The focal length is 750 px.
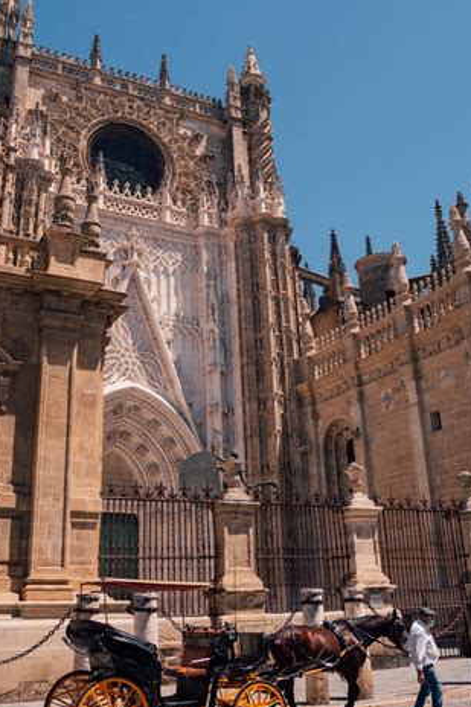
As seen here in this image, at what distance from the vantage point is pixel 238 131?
104 feet

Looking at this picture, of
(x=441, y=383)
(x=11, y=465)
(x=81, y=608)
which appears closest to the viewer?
(x=81, y=608)

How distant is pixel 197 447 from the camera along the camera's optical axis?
25.4 m

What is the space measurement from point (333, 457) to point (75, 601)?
16.8 meters

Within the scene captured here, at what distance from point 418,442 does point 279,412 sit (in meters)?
6.40

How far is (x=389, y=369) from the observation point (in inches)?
896

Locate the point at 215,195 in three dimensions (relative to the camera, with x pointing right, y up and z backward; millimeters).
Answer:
(-799, 6401, -29837)

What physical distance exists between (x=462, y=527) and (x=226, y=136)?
21703 millimetres

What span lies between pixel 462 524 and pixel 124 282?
15.1 meters

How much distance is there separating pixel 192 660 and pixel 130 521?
1478 cm

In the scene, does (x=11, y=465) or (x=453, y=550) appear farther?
(x=453, y=550)

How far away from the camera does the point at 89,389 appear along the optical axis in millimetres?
11340

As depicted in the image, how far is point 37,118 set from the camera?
26073 millimetres

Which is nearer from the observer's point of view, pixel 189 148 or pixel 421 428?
pixel 421 428

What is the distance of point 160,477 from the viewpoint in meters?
24.6

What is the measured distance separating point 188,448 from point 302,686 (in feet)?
46.3

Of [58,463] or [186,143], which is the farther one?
[186,143]

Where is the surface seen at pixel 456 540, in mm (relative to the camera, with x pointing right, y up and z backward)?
(5066, -4247, -17878)

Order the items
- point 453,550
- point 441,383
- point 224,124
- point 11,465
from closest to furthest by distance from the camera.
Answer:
point 11,465 < point 453,550 < point 441,383 < point 224,124

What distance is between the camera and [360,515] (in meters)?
13.9

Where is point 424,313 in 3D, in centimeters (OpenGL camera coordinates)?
(543, 119, -2172)

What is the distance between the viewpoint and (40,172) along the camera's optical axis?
24424 mm

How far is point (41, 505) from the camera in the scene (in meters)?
10.5
